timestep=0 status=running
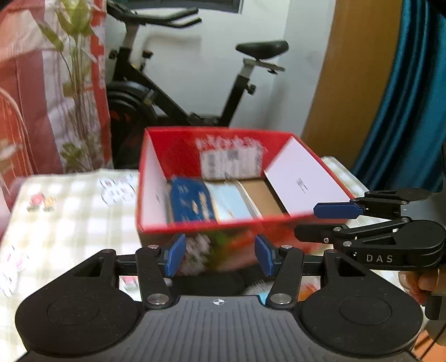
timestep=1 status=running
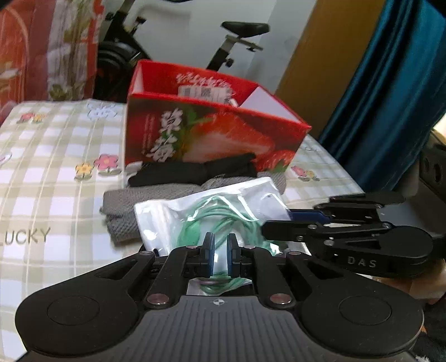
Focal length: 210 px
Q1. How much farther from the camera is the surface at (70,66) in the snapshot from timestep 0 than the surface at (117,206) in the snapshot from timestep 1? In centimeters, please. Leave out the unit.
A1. 24.4

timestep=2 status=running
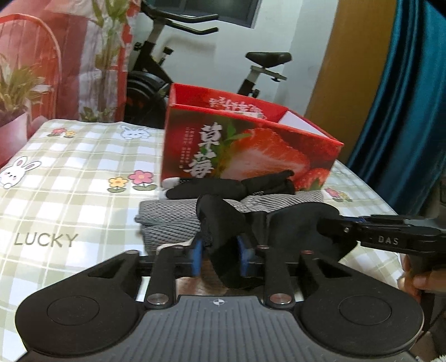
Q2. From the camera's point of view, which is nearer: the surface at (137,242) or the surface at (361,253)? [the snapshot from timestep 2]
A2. surface at (137,242)

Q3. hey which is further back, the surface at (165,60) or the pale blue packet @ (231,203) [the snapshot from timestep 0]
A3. surface at (165,60)

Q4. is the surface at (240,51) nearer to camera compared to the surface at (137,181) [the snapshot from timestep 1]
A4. Nope

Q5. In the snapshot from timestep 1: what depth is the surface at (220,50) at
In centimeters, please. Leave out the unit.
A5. 91.6

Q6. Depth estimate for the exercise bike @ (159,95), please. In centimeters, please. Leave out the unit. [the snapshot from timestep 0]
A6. 92.7

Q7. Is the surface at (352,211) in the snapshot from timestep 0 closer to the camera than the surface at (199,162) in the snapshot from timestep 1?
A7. Yep

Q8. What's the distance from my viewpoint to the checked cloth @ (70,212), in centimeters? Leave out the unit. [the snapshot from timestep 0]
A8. 33.3

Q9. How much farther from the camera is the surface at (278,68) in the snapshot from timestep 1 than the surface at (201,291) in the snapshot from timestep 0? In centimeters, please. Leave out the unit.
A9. 66.0

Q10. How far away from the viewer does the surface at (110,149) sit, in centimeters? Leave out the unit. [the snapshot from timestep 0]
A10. 95.9

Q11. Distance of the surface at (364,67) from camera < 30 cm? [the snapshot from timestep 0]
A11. Nope

